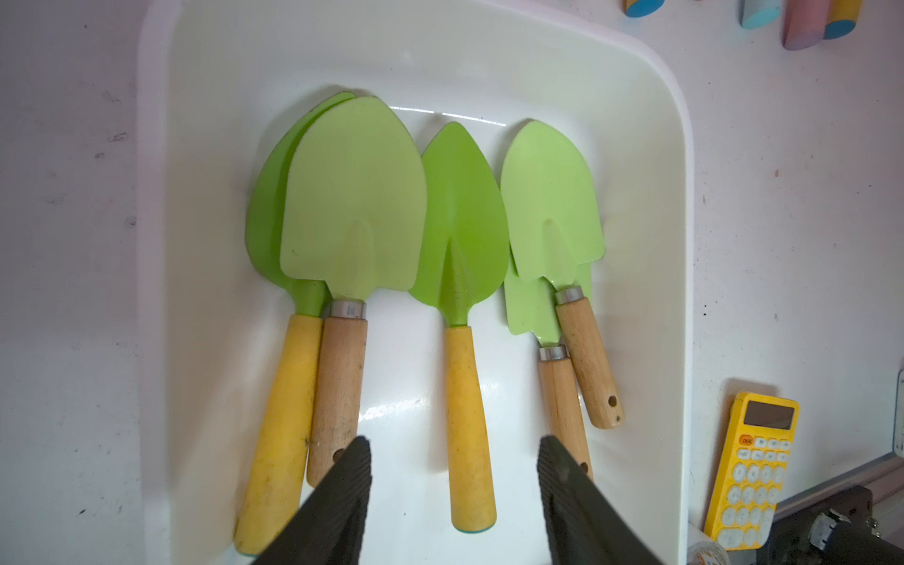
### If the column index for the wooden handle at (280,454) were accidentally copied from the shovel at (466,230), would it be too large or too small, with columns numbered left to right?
too large

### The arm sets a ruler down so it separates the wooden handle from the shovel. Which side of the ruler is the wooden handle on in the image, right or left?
left

